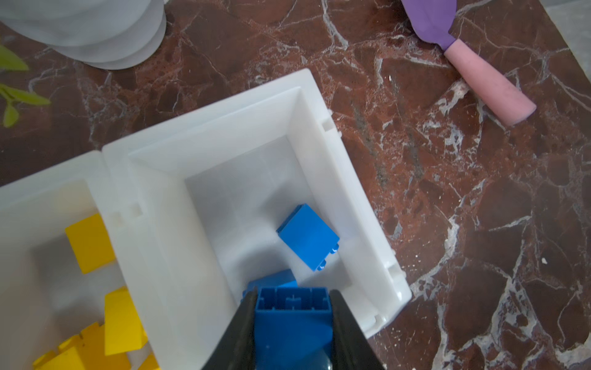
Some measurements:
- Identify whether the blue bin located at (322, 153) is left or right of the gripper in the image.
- With the gripper as reference, the blue bin located at (322, 153) sits to the right.
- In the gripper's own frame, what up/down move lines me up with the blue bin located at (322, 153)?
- The gripper's vertical error to the blue bin located at (322, 153), expressed in its own frame, is 1.7 in up.
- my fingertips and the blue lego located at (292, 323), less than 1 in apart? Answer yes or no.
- yes
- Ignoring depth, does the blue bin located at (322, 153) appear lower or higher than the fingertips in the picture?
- The blue bin located at (322, 153) is higher in the picture.
